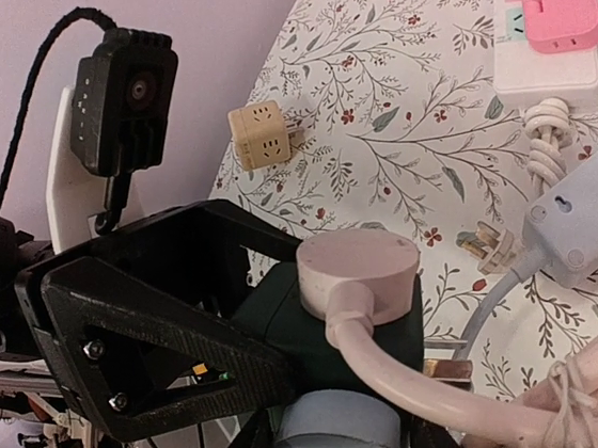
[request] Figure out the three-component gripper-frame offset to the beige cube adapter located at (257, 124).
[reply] 84 mm to the left, 42 mm up and 324 mm forward in the hand's frame.
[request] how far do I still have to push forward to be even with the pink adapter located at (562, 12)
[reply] Close to 158 mm.
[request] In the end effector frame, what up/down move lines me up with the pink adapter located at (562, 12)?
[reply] Target offset 148 mm up.
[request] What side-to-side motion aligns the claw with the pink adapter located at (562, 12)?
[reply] Probably 148 mm to the right.
